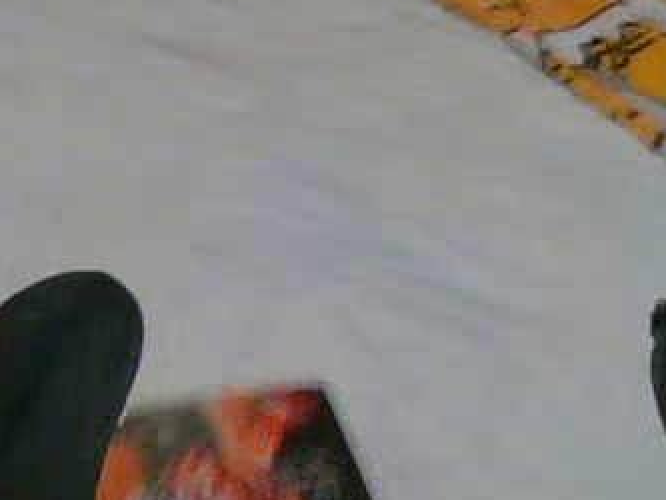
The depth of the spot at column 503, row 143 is 0.59m.
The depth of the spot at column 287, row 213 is 0.47m.
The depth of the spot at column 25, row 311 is 0.09m.
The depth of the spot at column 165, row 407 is 0.34m.
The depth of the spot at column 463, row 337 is 0.41m.
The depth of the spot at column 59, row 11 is 0.62m.
